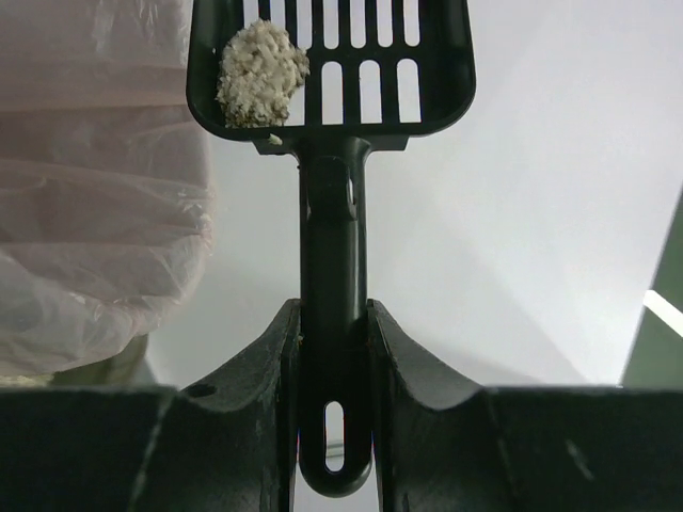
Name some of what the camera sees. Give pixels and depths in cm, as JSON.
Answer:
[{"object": "scoop", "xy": [331, 64], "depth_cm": 16.9}]

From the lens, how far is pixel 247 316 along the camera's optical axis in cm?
72.8

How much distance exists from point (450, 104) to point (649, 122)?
2.179 feet

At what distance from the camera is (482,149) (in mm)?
621

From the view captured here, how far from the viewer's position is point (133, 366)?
0.462 meters

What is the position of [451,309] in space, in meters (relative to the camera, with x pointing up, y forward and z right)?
(-0.096, 0.756, 0.203)

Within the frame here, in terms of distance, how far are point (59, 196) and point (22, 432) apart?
23.0cm

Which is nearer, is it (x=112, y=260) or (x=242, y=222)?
(x=112, y=260)

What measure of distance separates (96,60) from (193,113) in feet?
0.494

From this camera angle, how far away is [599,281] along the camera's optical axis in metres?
0.767

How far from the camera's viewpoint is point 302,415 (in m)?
0.128

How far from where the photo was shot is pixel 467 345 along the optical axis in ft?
2.631

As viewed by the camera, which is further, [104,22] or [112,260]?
[104,22]

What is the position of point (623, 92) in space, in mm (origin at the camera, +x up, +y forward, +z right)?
(242, 607, 418)

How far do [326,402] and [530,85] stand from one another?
0.607 m

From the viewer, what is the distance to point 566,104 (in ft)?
1.971

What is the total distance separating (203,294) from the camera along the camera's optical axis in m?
0.694

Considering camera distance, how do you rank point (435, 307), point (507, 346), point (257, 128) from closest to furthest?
point (257, 128)
point (435, 307)
point (507, 346)
